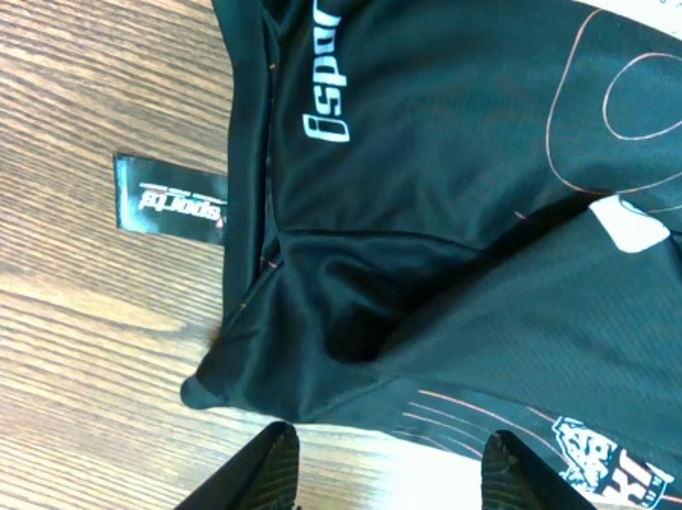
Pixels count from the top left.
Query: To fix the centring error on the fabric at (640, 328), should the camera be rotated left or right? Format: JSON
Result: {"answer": "right"}
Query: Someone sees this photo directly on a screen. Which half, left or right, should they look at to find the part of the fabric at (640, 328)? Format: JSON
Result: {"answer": "right"}
